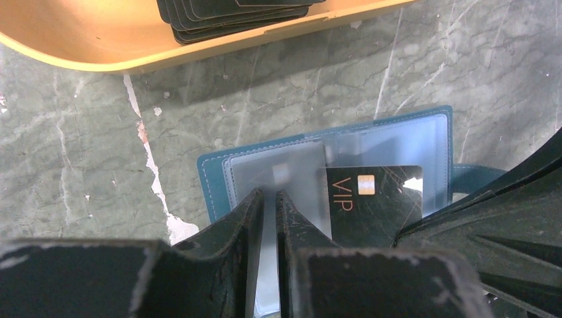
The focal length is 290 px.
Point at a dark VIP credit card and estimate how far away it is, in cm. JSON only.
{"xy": [373, 192], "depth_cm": 15.5}
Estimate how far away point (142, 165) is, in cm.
13.8
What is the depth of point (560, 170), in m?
0.116
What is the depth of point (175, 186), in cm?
14.4
